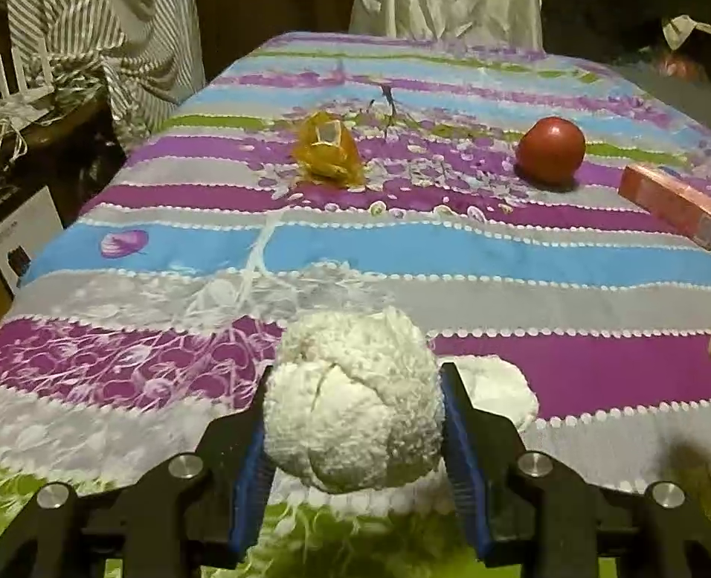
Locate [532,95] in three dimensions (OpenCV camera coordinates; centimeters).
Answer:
(31.3, -34.1, 71.5)

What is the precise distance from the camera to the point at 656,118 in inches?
26.73

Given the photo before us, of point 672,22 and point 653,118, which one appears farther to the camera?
point 672,22

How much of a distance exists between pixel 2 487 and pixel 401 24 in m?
1.591

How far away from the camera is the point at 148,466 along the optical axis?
0.177 m

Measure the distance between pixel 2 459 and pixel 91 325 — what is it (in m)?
0.105

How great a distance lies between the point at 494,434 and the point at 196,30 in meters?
2.194

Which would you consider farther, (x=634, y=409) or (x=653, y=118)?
(x=653, y=118)

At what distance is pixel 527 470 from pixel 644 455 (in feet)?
0.549

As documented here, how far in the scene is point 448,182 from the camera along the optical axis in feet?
1.355

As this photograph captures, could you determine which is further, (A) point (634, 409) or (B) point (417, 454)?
(A) point (634, 409)

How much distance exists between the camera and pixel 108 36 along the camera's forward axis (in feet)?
3.320

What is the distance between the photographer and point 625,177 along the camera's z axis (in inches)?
17.20

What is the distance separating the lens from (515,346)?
24.6cm

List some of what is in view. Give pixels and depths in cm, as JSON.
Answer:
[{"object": "orange wrapper", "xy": [327, 151], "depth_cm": 39.7}]

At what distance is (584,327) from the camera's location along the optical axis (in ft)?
0.860

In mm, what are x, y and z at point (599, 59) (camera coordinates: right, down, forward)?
(892, -833, 1341)

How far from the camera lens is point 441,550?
153 millimetres
